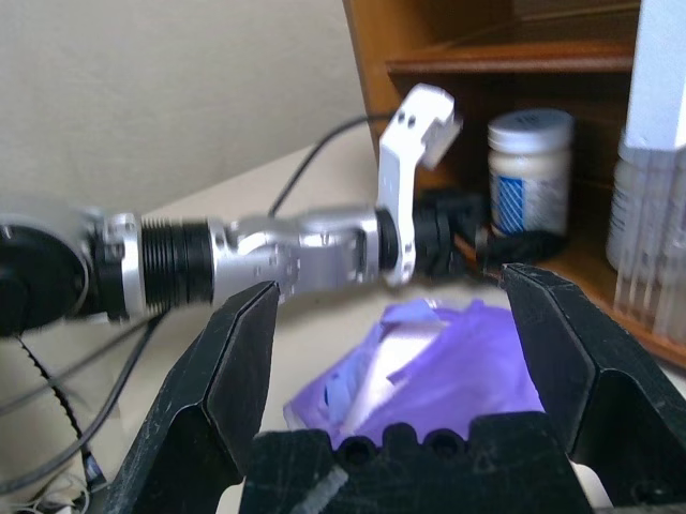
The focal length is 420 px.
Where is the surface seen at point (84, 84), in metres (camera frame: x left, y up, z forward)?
(0.458, 0.308, 0.732)

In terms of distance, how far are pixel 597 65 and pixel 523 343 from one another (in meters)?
0.16

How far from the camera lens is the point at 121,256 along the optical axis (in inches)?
8.64

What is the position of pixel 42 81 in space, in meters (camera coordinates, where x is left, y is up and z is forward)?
(0.513, 0.301, 0.704)

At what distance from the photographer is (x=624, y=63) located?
0.18 metres

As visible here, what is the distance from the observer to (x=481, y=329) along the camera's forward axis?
0.19m

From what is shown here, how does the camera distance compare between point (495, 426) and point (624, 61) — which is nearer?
point (495, 426)

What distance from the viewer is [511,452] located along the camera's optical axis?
0.06 metres

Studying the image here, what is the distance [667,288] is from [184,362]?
0.775ft

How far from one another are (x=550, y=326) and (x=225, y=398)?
0.06m

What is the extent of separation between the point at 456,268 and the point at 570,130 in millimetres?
112

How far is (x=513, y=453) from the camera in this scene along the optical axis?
0.189 ft

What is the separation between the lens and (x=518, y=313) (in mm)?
100

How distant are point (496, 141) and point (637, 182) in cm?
8.7

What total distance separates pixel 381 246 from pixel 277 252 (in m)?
0.07

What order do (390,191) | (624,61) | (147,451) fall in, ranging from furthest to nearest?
1. (390,191)
2. (624,61)
3. (147,451)

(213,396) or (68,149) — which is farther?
(68,149)

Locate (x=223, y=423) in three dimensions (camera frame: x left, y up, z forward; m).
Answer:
(0.020, -0.028, 0.070)

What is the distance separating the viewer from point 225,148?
2.897ft

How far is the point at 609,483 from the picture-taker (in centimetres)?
7.0

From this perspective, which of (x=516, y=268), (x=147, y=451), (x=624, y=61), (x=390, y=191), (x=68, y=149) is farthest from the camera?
(x=68, y=149)

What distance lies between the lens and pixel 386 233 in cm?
26.9

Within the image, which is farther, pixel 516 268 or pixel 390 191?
pixel 390 191
